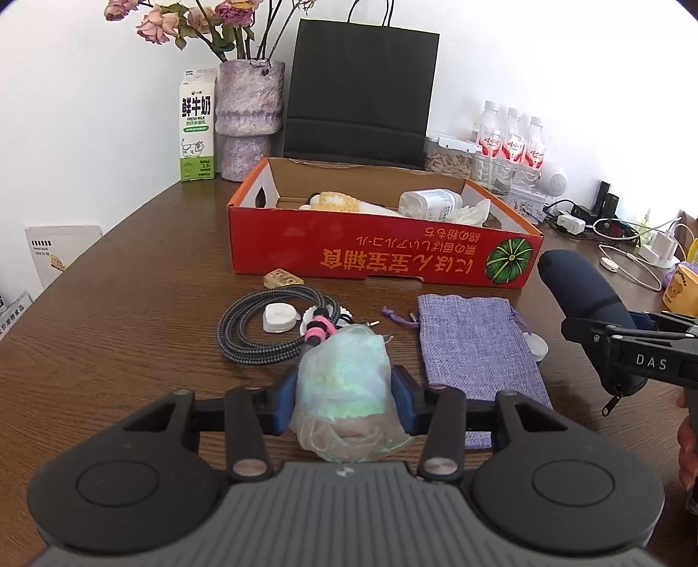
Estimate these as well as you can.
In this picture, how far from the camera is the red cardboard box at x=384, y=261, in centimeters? 31.1
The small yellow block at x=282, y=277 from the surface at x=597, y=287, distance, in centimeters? 27.2
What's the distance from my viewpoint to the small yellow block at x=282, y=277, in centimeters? 29.2
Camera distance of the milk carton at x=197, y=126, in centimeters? 52.6
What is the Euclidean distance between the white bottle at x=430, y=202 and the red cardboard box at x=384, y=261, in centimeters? 11.8
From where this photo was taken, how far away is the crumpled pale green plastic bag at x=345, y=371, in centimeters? 12.5
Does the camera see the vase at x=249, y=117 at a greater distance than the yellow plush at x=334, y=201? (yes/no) Yes
